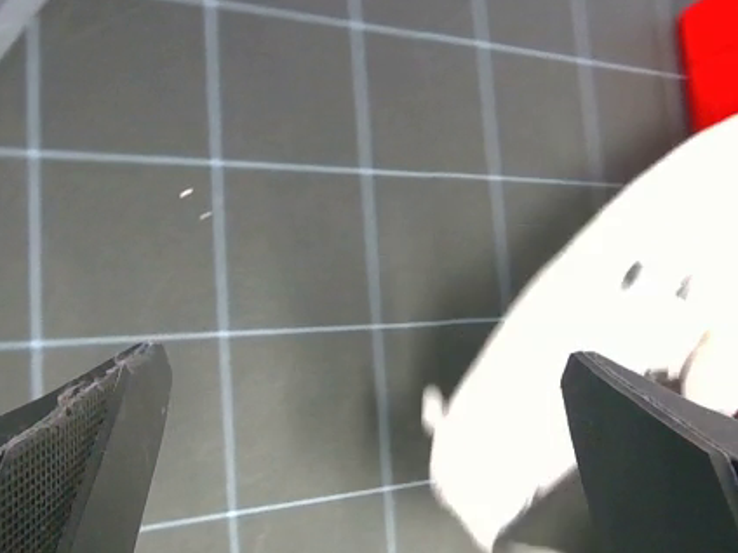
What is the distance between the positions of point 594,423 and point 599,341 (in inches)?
7.65

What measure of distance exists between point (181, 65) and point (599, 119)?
1.134ft

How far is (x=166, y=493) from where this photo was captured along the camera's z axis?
0.394m

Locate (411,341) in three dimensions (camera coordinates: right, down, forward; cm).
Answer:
(3.0, 4.5, 47.5)

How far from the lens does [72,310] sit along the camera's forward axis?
1.270 ft

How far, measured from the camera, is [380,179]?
48.1 centimetres

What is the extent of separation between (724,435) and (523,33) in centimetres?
51.8

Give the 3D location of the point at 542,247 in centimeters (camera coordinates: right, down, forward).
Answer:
(13.6, -2.2, 53.3)

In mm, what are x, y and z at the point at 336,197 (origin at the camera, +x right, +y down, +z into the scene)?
(-22, -54, 466)

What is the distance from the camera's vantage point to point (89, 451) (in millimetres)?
109

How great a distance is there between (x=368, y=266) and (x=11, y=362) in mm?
223

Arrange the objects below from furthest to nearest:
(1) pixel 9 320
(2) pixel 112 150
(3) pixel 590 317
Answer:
(2) pixel 112 150 → (1) pixel 9 320 → (3) pixel 590 317

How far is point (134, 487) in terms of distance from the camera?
0.130 m

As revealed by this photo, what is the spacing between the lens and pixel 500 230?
51.9 cm

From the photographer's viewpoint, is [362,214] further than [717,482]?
Yes

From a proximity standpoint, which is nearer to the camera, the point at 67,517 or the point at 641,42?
the point at 67,517

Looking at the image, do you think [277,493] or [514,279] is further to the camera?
[514,279]

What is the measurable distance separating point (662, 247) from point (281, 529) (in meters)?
0.275

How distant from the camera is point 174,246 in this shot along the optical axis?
41.6 cm

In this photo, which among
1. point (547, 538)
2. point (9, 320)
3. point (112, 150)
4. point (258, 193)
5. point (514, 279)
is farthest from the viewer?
point (514, 279)

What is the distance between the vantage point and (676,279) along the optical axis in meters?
0.318

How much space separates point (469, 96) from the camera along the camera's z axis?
20.61 inches

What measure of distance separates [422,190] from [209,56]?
0.558 ft
